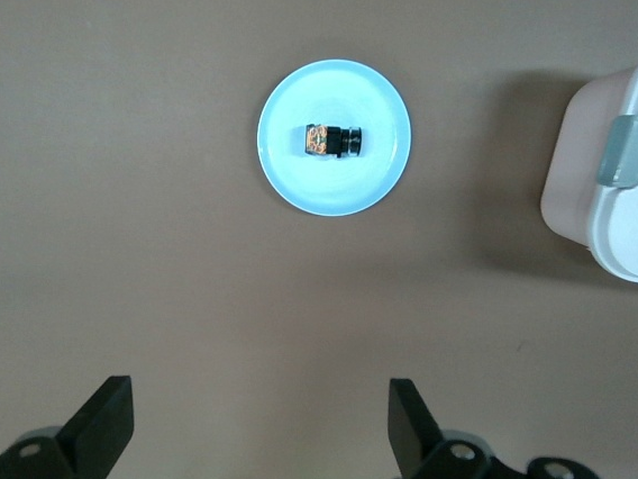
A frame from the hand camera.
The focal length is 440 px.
The lateral shift required before the jaws line up with the blue plate near (333, 92) is 6.5 cm to the right.
The distance from the camera to the blue plate near (333, 92) is 52.8 cm.
